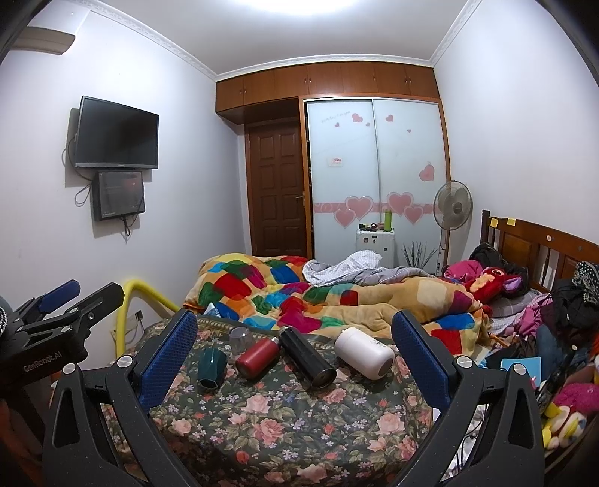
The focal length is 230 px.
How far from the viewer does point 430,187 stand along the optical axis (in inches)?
80.65

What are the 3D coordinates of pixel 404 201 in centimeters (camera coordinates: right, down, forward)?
(115.5, -47.6, 215.7)

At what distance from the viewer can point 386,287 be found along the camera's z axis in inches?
35.44

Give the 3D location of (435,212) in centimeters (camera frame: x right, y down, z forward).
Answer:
(119.8, -29.5, 165.0)

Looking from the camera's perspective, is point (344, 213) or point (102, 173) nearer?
point (102, 173)

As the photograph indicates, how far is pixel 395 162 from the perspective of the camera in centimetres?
209.0

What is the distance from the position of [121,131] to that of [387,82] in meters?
2.479

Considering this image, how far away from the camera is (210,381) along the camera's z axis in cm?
44.2

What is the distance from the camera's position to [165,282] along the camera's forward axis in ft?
5.501

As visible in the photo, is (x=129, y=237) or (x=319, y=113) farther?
(x=319, y=113)

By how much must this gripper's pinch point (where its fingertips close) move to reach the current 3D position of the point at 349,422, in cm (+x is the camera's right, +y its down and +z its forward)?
(11.1, 30.2, 21.5)

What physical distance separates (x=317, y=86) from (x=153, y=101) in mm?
1643

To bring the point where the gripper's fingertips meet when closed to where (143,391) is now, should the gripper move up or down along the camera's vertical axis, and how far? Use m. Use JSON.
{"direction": "down", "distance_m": 0.018}

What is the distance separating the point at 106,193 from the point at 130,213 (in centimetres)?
24.0

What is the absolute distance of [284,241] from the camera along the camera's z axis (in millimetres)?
3191

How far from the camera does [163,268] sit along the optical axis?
65.43 inches

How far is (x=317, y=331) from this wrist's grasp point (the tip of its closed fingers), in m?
0.705

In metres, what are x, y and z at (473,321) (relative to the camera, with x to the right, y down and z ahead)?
(0.686, 0.282, 0.644)

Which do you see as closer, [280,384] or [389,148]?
[280,384]

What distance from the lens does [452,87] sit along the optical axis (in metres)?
1.414

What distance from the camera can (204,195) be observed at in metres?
2.285

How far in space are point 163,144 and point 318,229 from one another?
174.0 centimetres

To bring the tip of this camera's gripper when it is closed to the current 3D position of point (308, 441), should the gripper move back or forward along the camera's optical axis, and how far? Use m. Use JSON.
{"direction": "forward", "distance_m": 0.183}

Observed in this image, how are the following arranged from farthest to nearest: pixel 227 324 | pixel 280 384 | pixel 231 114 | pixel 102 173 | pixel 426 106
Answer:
pixel 231 114 > pixel 426 106 > pixel 102 173 > pixel 227 324 > pixel 280 384

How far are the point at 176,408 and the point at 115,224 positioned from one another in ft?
4.245

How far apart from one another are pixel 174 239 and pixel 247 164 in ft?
5.603

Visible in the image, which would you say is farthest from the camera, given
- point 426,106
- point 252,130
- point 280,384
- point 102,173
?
point 252,130
